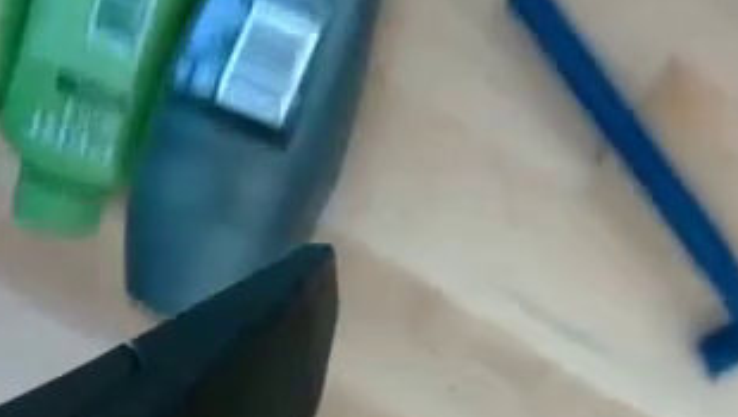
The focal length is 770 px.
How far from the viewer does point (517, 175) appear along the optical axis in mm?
203

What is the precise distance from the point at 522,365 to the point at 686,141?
0.08m

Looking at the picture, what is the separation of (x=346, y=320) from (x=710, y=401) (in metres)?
0.11

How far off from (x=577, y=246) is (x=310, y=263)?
0.12 metres

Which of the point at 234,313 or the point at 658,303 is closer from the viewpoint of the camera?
the point at 234,313

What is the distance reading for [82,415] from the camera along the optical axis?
6.7cm

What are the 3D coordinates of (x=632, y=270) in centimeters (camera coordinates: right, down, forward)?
(7.0, 1.7, 20.2)

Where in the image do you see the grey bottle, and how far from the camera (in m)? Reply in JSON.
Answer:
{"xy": [241, 75], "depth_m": 0.183}

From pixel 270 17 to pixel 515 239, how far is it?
0.09 metres

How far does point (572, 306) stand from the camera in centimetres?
21.1

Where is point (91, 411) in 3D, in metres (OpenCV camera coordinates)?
(-0.021, 0.016, 0.068)

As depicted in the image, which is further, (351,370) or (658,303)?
(351,370)

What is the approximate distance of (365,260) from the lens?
0.23 m

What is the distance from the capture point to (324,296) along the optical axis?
0.10m

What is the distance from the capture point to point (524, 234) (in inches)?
8.21

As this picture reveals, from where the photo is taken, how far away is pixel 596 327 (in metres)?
0.21

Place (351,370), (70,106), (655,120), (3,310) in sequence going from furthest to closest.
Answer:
(3,310) → (351,370) → (70,106) → (655,120)

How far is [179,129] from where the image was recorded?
7.51 inches

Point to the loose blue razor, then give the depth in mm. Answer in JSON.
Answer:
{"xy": [660, 182], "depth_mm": 180}
